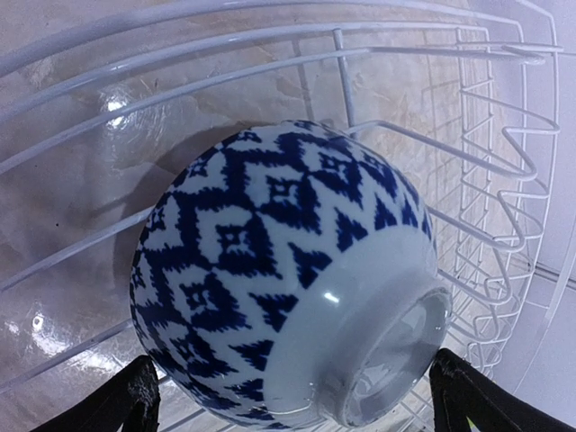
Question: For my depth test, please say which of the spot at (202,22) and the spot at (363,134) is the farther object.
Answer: Checking the spot at (202,22) against the spot at (363,134), the farther from the camera turns out to be the spot at (363,134).

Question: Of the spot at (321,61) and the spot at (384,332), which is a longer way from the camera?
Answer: Given the spot at (321,61) and the spot at (384,332), the farther one from the lens is the spot at (321,61).

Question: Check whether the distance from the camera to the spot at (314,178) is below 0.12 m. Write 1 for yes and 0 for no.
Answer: 1

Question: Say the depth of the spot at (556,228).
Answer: The depth of the spot at (556,228) is 0.480 m.

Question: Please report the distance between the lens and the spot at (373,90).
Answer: Measured from the camera, the spot at (373,90) is 0.160 m away.

